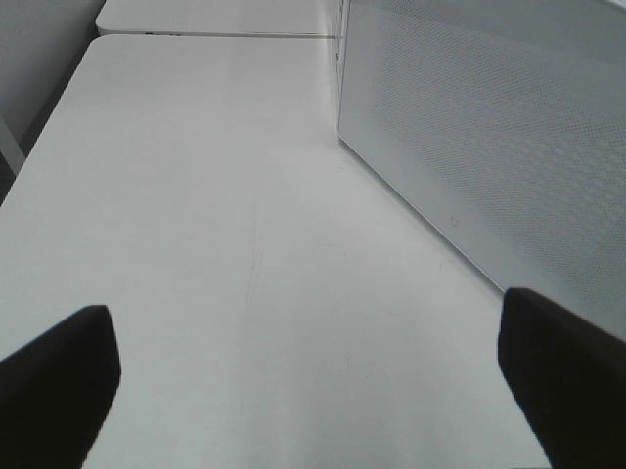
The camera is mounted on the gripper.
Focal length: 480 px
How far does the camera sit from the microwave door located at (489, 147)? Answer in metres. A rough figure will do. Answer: 0.36 metres
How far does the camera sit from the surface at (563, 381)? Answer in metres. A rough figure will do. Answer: 0.10 metres
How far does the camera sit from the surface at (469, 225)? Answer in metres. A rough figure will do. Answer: 0.42 metres
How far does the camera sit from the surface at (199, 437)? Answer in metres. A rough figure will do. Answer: 0.34 metres
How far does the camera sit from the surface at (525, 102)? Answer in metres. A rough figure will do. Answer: 0.32 metres
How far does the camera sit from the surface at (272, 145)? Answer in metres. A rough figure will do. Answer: 0.55 metres
